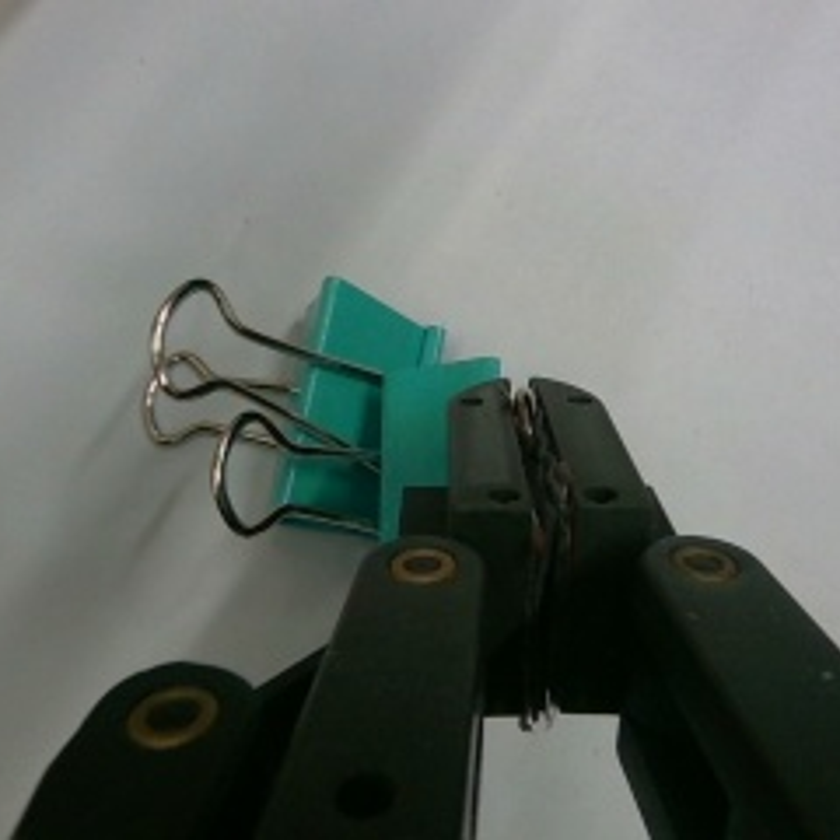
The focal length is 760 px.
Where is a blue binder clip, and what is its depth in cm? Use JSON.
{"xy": [362, 442], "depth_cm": 12.4}
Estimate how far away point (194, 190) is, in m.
0.155
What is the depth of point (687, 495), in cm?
15.0
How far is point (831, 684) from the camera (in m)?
0.058
